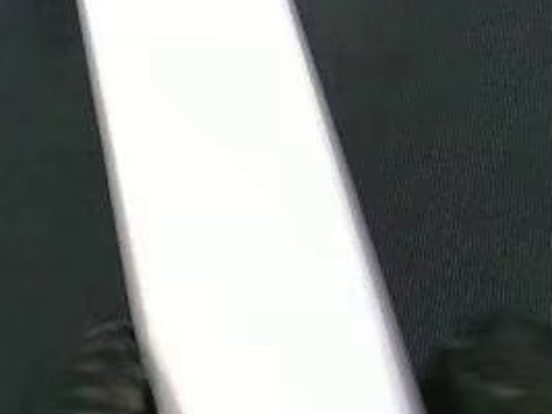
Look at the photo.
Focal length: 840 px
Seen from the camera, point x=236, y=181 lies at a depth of 95 mm.
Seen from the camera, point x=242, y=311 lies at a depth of 86 mm.
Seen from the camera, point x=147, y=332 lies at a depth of 85 mm.
